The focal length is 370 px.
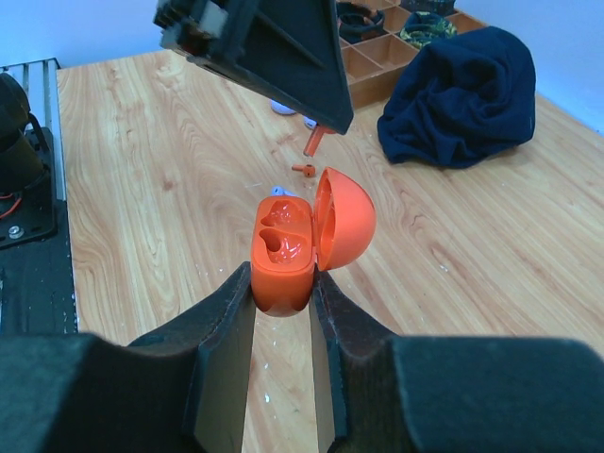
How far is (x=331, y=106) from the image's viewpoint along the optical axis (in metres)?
0.185

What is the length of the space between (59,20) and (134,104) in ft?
0.680

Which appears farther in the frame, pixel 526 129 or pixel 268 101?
pixel 268 101

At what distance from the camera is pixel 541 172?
47.6cm

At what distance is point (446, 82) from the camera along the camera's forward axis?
46.5cm

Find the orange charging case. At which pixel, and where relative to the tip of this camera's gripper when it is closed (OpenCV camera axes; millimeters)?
(284, 247), offset (2, -12, -29)

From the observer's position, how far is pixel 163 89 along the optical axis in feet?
1.903

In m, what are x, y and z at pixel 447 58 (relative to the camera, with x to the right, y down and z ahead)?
(0.182, -0.203, 0.445)

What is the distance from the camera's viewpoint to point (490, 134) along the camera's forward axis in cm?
44.3

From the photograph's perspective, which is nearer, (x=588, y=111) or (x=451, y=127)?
(x=451, y=127)

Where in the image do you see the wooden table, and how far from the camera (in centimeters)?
(161,180), 45.4 centimeters

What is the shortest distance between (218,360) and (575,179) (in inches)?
21.60

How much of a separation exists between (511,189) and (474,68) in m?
0.155

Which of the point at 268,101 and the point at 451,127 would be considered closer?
the point at 451,127

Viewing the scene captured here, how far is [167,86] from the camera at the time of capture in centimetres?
58.6

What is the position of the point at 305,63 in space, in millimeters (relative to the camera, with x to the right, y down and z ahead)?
(3, -74, 168)

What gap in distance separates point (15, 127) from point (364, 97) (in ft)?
1.423

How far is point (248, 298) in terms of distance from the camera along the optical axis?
0.119 m

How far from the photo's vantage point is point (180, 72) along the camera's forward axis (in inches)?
24.14
